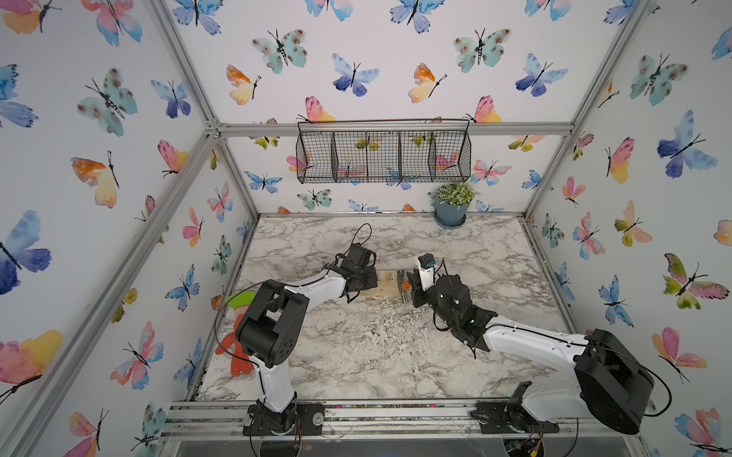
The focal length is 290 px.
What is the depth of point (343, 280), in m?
0.68
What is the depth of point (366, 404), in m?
0.78
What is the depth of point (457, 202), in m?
1.09
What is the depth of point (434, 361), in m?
0.85
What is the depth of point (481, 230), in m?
1.18
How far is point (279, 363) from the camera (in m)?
0.50
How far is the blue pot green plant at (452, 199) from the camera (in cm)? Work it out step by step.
Physical size: about 14.0 cm
Opposite edges: (435, 192), (468, 206)
Size in pixels = sqrt((468 - 435)^2 + (206 - 192)^2) = 36 px
Distance from the camera = focal length * physical size / size in pixels = 290 * 14.0 / 36 = 112.8 cm
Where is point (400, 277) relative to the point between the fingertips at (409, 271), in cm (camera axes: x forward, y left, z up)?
12.7, 1.5, -3.3
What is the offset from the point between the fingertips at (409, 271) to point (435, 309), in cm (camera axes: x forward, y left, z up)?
-13.0, -5.1, -7.9
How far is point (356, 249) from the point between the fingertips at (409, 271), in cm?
16.9
